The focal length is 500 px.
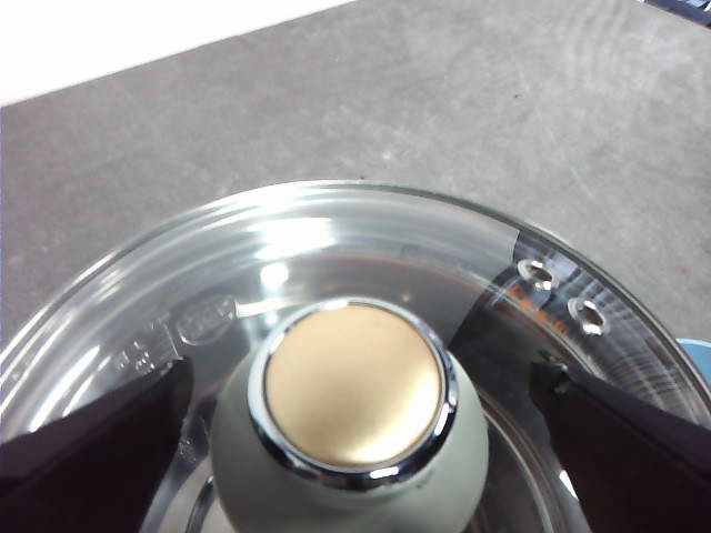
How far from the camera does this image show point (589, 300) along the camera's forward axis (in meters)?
0.20

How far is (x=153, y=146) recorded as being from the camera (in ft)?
1.52

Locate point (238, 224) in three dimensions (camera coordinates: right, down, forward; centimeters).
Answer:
(-5.5, -1.9, 22.0)

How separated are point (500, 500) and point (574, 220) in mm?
272

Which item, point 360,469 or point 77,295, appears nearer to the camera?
point 360,469

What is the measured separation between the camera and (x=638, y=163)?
0.49 m

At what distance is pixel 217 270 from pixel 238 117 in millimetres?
328

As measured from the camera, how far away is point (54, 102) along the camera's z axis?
502 mm

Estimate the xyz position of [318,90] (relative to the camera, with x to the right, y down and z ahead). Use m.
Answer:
(-0.049, -0.190, 0.541)

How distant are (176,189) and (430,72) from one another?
0.32 metres

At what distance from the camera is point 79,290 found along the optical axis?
0.19 m

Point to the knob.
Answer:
[352,383]

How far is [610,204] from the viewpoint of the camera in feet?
1.47

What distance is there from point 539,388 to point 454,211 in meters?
0.11

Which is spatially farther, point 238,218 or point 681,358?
point 238,218

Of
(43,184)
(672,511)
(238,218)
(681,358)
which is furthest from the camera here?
(43,184)

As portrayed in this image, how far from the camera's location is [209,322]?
0.725 ft

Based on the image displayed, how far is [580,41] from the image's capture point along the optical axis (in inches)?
25.40
